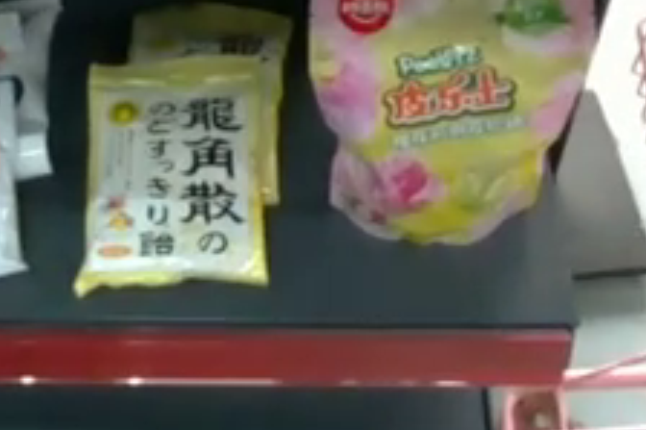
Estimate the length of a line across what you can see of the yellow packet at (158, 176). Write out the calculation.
True size ≈ 12.1 cm
Opposite edges: (88, 179), (252, 172)
Size in pixels = √((252 - 88)² + (179 - 172)²) = 164 px
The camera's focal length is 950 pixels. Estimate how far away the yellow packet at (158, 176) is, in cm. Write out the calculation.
Distance = focal length · true size / size in pixels = 950 · 12.1 / 164 = 70.1 cm
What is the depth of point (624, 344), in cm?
121.8
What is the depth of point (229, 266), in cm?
65.8
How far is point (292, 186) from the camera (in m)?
0.72
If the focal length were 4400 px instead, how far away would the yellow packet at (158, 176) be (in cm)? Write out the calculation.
Distance = focal length · true size / size in pixels = 4400 · 12.1 / 164 = 324.6 cm
